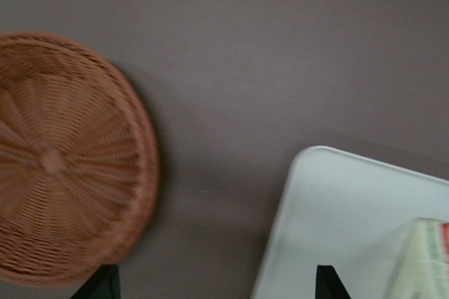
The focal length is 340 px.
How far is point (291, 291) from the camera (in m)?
0.430
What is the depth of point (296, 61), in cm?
40.2
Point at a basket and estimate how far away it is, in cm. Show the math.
Position in the image: (64, 155)
Edges: (63, 37), (63, 284)
Apparent size = 284 − 37 = 247 px
True size ≈ 28.2 cm
Depth = focal length × true size ÷ apparent size = 340 × 28.2 ÷ 247 = 38.8 cm
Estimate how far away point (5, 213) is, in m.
0.430
